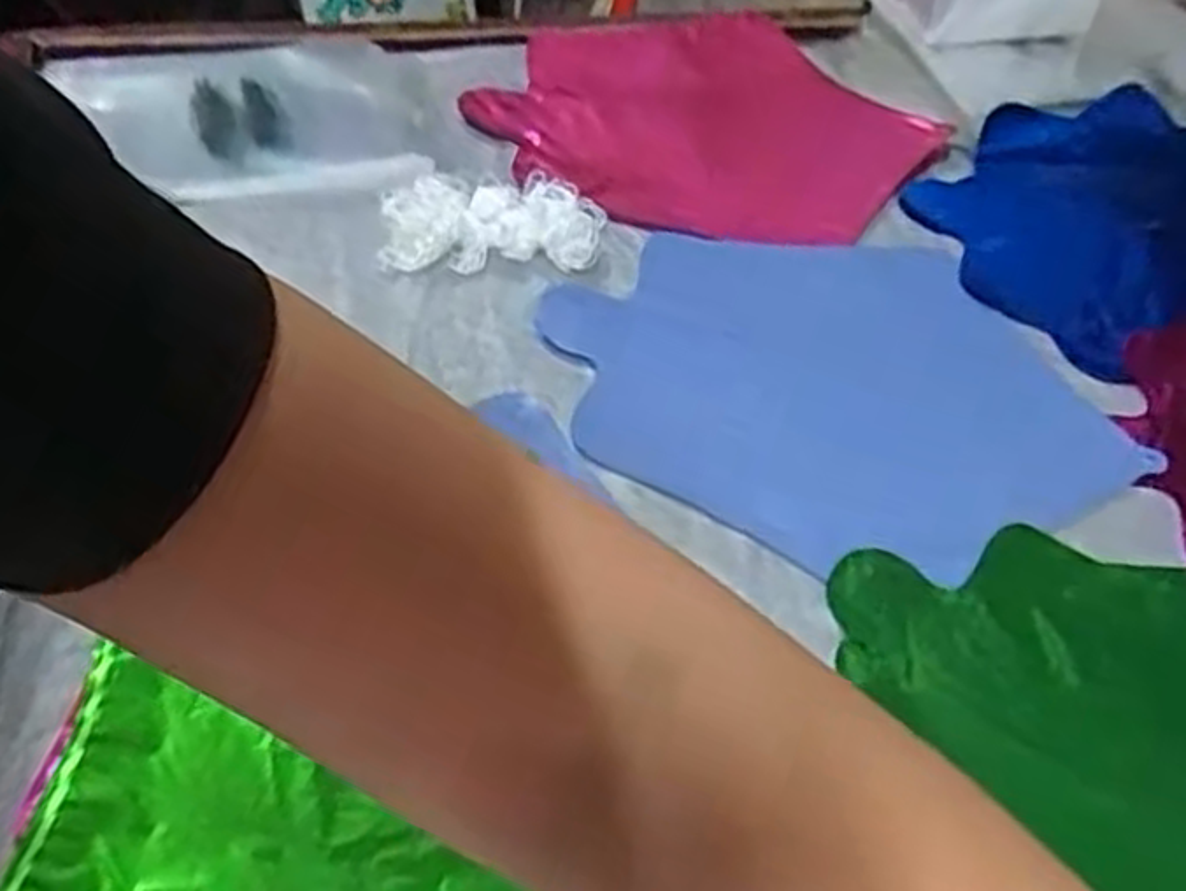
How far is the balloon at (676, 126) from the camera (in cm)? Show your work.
Edge pixels: (465, 91), (924, 167)
True size: about 26.5 cm
Size in pixels = sqrt((924 - 465)^2 + (167 - 91)^2) = 465 px
Focal length: about 1160 px
Distance = focal length * true size / size in pixels = 1160 * 26.5 / 465 = 66.1 cm
